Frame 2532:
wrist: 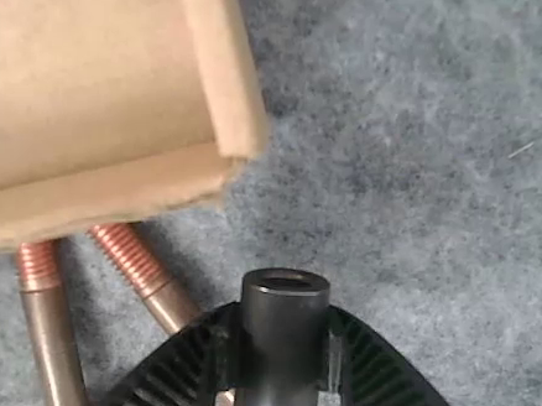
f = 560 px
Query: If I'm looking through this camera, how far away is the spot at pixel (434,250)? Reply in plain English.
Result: The camera is 13.2 centimetres from the spot at pixel (434,250).
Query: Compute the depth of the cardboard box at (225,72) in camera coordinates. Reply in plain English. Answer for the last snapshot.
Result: The cardboard box at (225,72) sits about 8.5 centimetres away.
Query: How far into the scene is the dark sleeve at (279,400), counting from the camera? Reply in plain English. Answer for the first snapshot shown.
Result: Roughly 11.3 centimetres.
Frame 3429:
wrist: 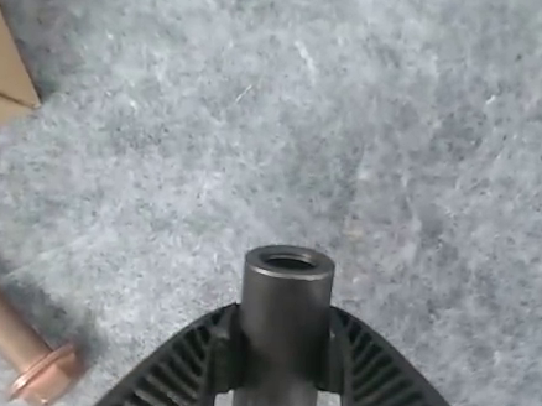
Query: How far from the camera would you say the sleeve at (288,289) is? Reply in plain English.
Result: That's 11.4 centimetres.
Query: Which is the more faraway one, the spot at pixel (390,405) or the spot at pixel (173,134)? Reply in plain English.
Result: Looks like the spot at pixel (173,134).
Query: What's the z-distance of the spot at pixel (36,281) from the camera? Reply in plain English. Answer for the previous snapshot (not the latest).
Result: Depth: 13.7 centimetres.
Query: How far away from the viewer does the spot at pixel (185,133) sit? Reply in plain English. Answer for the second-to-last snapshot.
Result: Close to 12.9 centimetres.
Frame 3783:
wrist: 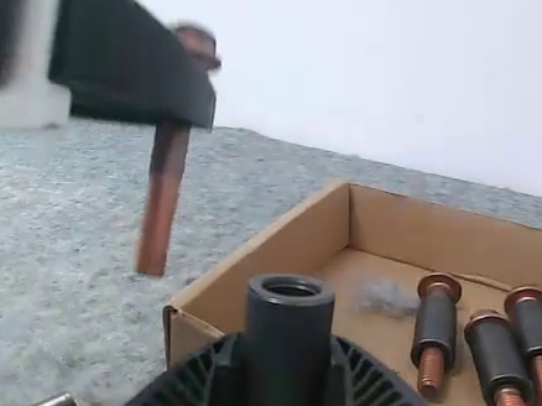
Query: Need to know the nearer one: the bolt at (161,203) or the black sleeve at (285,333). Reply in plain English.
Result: That's the black sleeve.
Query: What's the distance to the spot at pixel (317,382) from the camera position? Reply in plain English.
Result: 11.6 centimetres, roughly.
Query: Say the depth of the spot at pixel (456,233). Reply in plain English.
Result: Maybe 30.3 centimetres.
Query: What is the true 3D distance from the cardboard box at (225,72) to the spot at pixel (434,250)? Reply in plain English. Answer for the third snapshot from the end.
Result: About 7.2 centimetres apart.
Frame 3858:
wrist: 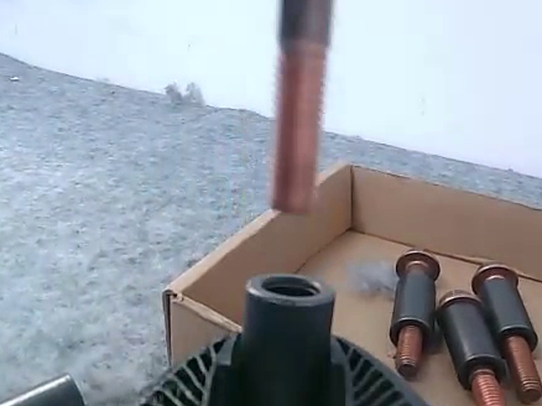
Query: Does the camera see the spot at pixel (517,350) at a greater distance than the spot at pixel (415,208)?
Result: No.
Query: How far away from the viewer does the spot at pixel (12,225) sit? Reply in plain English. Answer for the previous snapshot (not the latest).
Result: Somewhere near 35.7 centimetres.
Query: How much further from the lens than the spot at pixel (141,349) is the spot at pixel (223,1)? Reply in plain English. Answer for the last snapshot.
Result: The gap is 24.9 centimetres.
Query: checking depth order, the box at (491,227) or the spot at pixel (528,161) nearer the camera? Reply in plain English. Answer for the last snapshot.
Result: The nearer one is the box at (491,227).
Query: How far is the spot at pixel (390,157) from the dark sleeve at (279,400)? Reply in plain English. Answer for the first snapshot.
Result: About 5.9 centimetres.
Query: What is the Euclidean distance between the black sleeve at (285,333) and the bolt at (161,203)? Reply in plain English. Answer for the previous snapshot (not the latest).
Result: roughly 6.3 centimetres
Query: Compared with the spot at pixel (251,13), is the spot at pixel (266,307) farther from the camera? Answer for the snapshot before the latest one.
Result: No.
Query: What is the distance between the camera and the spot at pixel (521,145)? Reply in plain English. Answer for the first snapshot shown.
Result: Approximately 12.3 centimetres.
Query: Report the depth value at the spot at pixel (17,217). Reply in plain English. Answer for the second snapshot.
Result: The spot at pixel (17,217) sits about 15.8 centimetres away.
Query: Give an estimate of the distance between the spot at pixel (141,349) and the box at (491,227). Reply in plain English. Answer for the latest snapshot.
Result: Just about 17.9 centimetres.
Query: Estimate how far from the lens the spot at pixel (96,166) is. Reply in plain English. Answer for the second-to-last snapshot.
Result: Estimated at 44.0 centimetres.
